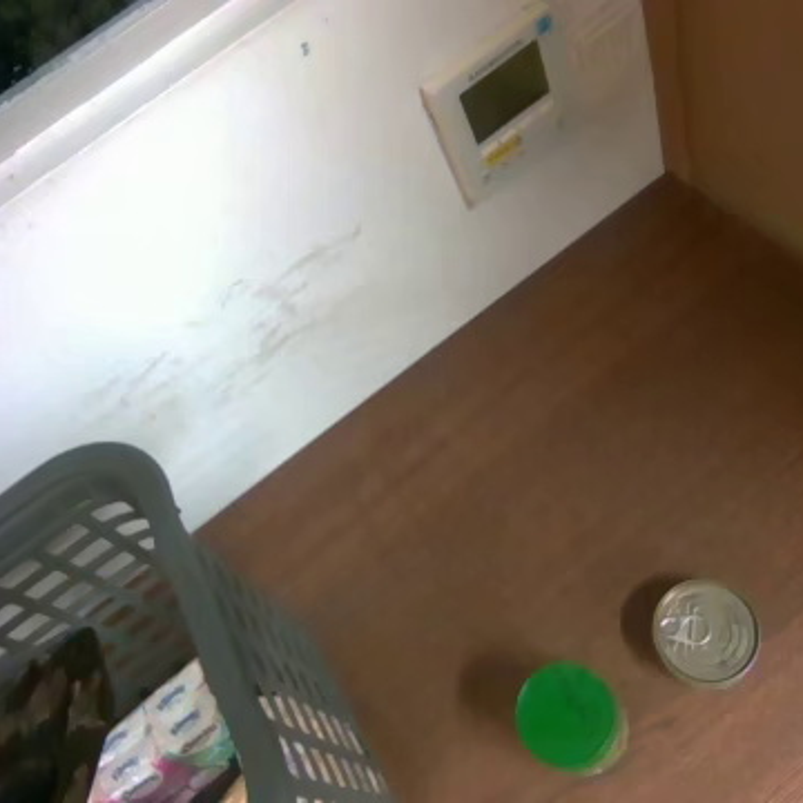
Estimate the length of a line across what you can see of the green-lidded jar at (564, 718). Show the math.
Real span ≈ 7.2 cm
Opposite edges: (516, 718), (625, 718)
Span in pixels = 625 - 516 = 109 px
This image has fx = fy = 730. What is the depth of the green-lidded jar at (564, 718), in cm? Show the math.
Depth = focal length * real span / span in pixels = 730 * 7.2 / 109 = 48.2 cm
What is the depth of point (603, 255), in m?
0.766
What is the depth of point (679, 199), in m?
0.777
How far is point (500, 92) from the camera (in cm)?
59.6
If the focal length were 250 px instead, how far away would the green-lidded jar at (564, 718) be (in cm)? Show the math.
Depth = focal length * real span / span in pixels = 250 * 7.2 / 109 = 16.5 cm
